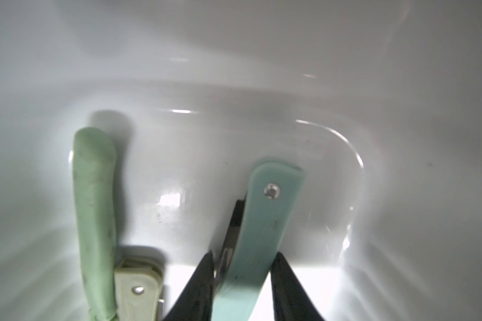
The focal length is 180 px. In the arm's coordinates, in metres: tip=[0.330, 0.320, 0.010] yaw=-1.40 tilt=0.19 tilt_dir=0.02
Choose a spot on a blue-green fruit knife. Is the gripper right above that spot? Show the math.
Blue-green fruit knife: pixel (260, 224)
Going straight down, the gripper lands at: (246, 262)
Error right in the image ≈ 0.006 m
Error up in the image ≈ 0.028 m
Image right, in the arm's axes = (cos(yaw), sin(yaw)) = (cos(-1.40), sin(-1.40)) = (0.170, -0.985)
Image up, in the arm's axes = (-sin(yaw), cos(yaw)) = (0.985, 0.170)
Move = error right × image right + error up × image up = 0.006 × (0.170, -0.985) + 0.028 × (0.985, 0.170) = (0.029, -0.001) m
New position = tip + move = (0.330, 0.320) + (0.029, -0.001) = (0.359, 0.319) m
Length of the move = √(0.029² + (-0.001)²) = 0.029 m
Lined up (within 0.02 m)? 0.029 ≥ 0.02, so no
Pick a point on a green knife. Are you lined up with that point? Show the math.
Green knife: pixel (94, 210)
Going straight down, the gripper lands at: (246, 262)
Error right in the image ≈ -0.060 m
Error up in the image ≈ 0.037 m
Image right, in the arm's axes = (cos(yaw), sin(yaw)) = (cos(-1.40), sin(-1.40)) = (0.170, -0.985)
Image up, in the arm's axes = (-sin(yaw), cos(yaw)) = (0.985, 0.170)
Move = error right × image right + error up × image up = -0.060 × (0.170, -0.985) + 0.037 × (0.985, 0.170) = (0.026, 0.065) m
New position = tip + move = (0.330, 0.320) + (0.026, 0.065) = (0.356, 0.385) m
Length of the move = √(0.026² + 0.065²) = 0.070 m
Lined up (within 0.02 m)? 0.070 ≥ 0.02, so no
